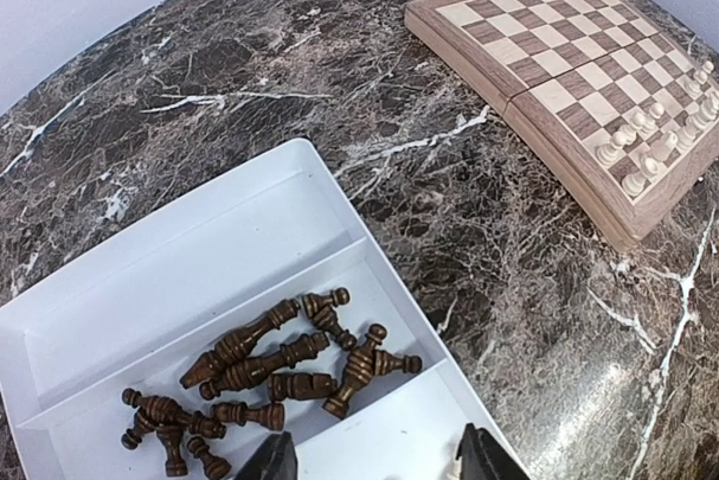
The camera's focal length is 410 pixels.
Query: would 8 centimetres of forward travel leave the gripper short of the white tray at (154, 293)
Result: yes
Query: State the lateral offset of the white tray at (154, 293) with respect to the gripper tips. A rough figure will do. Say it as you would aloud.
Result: left by fifteen centimetres
